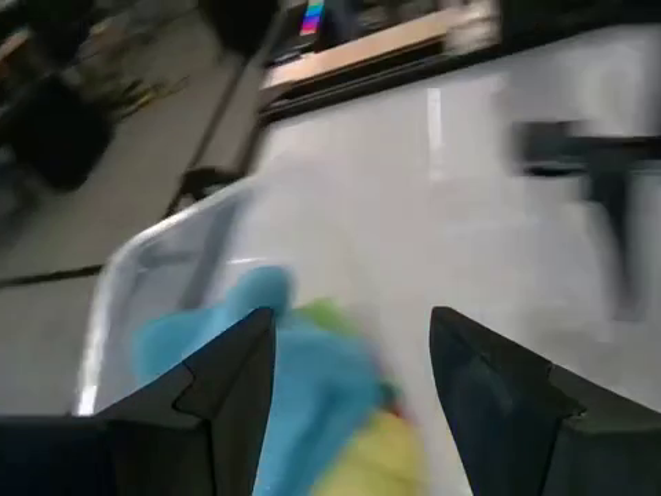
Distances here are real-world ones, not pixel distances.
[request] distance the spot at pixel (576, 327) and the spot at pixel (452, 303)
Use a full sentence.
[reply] distance from the spot at pixel (576, 327) to the spot at pixel (452, 303) is roughly 9.1 centimeters
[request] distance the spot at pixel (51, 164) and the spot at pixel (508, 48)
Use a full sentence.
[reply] distance from the spot at pixel (51, 164) to the spot at pixel (508, 48) is roughly 326.2 centimeters
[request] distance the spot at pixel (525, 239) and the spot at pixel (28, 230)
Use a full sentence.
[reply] distance from the spot at pixel (525, 239) to the spot at pixel (28, 230) is roughly 342.4 centimeters
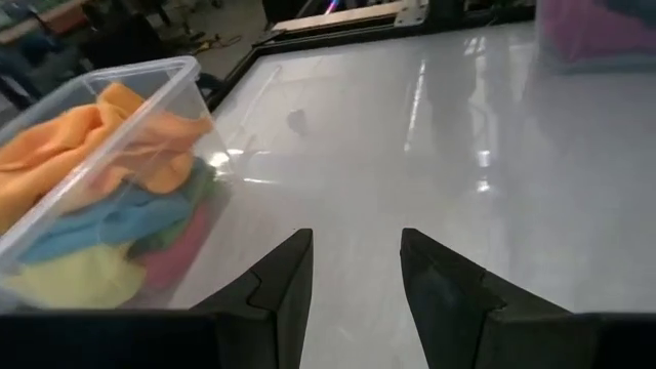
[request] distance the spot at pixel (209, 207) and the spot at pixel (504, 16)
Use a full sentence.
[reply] distance from the spot at pixel (209, 207) to the spot at pixel (504, 16) is roughly 52.1 centimeters
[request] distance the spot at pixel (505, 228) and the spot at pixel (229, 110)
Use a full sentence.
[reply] distance from the spot at pixel (505, 228) to the spot at pixel (229, 110) is roughly 45.8 centimeters
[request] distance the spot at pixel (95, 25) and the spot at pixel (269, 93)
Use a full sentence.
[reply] distance from the spot at pixel (95, 25) to the spot at pixel (269, 93) is roughly 361.8 centimeters
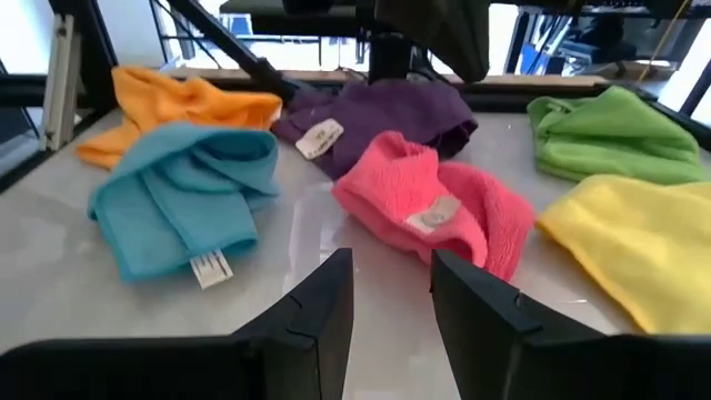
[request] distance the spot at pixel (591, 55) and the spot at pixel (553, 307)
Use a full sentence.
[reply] distance from the spot at pixel (591, 55) to the spot at pixel (553, 307) is roughly 292.7 centimeters
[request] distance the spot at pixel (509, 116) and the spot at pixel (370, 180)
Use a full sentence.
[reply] distance from the spot at pixel (509, 116) to the spot at pixel (370, 180) is roughly 31.3 centimeters
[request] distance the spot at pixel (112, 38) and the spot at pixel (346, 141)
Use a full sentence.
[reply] distance from the spot at pixel (112, 38) to the spot at pixel (346, 141) is roughly 31.1 centimeters
